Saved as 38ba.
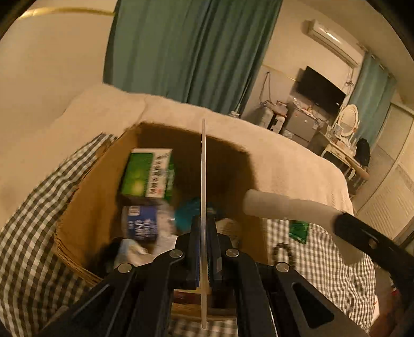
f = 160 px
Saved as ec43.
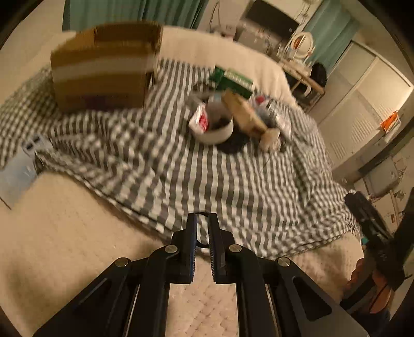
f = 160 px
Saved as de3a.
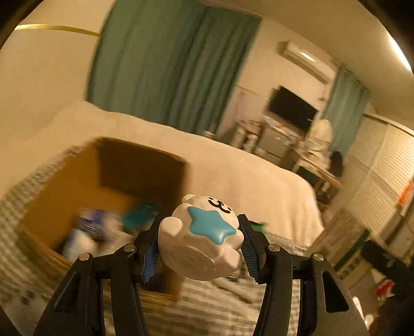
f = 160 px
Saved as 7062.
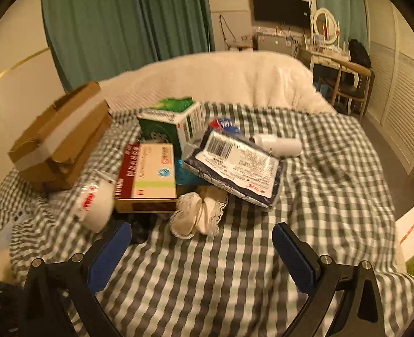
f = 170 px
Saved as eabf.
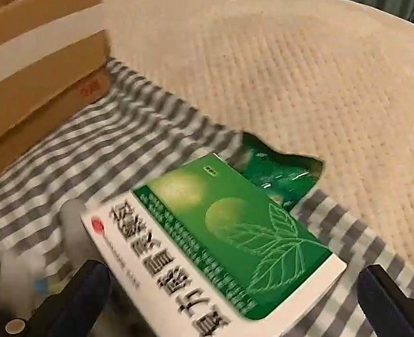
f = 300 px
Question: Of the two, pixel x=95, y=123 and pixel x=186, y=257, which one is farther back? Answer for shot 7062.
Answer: Pixel x=95, y=123.

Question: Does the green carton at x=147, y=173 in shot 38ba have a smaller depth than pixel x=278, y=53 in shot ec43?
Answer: Yes.

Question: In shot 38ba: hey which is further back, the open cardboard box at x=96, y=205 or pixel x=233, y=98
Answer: Pixel x=233, y=98.

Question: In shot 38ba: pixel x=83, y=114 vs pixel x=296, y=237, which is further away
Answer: Pixel x=83, y=114.

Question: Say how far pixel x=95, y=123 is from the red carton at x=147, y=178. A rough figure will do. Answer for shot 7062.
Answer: 306 mm.

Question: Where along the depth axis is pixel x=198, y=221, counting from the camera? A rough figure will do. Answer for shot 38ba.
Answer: 107 mm.

